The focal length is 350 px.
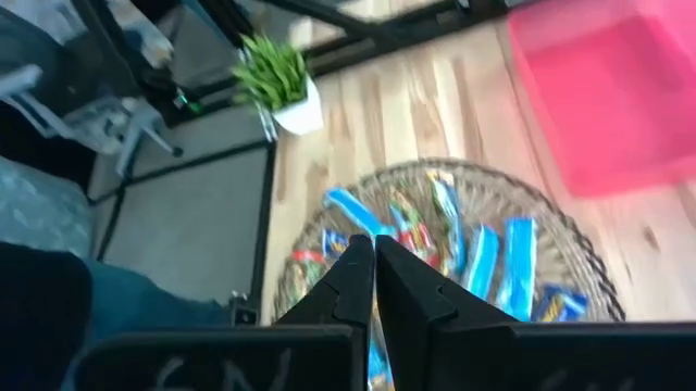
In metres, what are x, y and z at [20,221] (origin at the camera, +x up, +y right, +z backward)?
(-0.132, -1.536, -1.651)

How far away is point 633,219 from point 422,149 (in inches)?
9.60

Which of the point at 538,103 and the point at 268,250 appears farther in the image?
the point at 268,250

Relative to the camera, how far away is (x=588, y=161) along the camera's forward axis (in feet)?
1.290

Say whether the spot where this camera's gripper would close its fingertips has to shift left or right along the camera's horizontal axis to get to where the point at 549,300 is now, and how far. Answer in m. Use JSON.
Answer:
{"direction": "right", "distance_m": 0.190}

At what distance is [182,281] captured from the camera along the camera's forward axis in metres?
1.605

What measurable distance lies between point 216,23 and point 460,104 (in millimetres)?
374

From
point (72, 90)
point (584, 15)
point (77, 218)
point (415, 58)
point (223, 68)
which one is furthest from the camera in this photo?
point (77, 218)

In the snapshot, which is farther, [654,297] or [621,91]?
[621,91]

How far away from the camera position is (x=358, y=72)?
603 mm

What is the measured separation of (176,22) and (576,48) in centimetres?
320.4

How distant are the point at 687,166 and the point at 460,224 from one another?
0.221 metres

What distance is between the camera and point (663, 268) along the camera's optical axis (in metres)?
0.325

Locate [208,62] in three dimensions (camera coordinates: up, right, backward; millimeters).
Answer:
(893, -936, -2397)

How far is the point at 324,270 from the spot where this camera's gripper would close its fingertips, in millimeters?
349

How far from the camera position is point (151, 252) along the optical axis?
5.813 feet

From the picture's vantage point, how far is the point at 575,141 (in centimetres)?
40.9

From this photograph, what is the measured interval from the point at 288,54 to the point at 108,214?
2.070 metres

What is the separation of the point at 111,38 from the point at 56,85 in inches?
60.18

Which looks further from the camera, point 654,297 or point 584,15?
point 584,15

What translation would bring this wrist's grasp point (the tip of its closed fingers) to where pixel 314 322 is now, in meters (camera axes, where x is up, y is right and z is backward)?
(-0.003, -0.016, 0.051)

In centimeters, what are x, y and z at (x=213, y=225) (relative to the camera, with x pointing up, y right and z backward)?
(-15.4, -63.2, -169.0)

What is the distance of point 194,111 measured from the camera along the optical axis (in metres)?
0.719

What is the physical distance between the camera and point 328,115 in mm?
583

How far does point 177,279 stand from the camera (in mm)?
1620

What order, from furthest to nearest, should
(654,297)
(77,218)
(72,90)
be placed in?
(77,218) > (72,90) > (654,297)

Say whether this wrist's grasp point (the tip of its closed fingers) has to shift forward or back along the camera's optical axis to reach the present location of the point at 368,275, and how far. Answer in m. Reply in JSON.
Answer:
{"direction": "back", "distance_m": 0.032}
